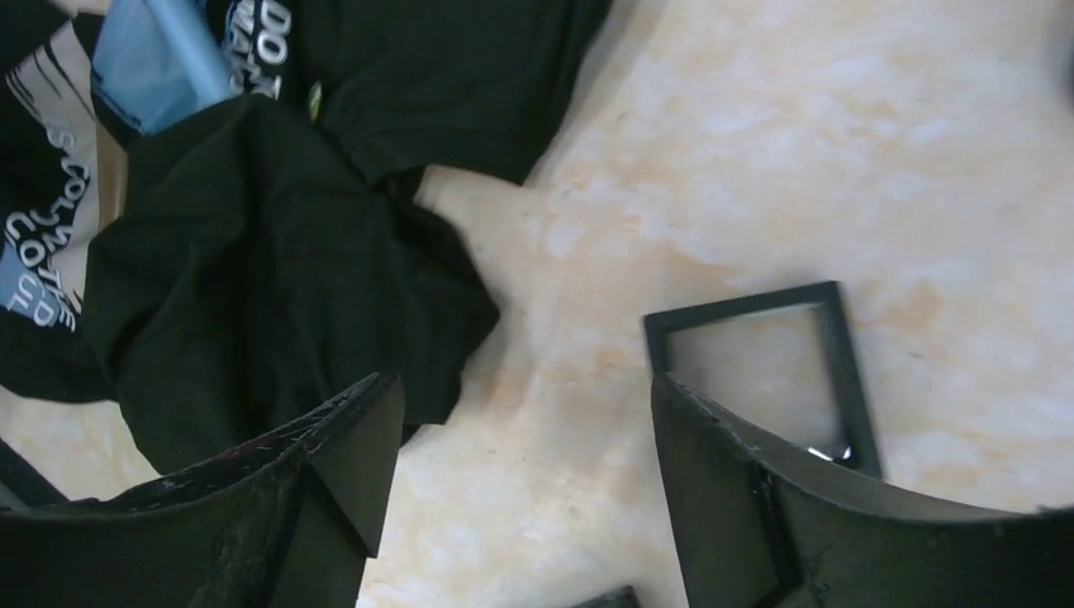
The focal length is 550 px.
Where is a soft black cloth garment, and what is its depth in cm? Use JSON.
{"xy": [281, 284], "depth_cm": 23.9}
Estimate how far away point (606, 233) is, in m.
0.230
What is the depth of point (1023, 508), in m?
0.181
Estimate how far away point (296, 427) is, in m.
0.102
